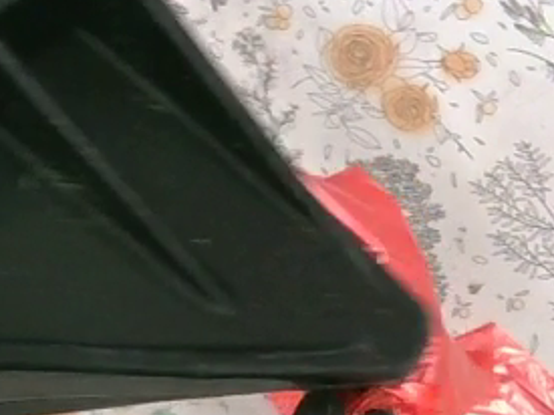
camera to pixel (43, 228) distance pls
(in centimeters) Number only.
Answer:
11.0
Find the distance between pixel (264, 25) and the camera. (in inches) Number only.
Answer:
18.2
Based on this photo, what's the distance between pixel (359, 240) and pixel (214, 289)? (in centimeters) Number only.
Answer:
2.7
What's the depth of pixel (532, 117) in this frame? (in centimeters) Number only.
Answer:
43.0
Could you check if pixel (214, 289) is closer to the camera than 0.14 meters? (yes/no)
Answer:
yes
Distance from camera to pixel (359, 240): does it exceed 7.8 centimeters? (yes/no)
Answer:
yes
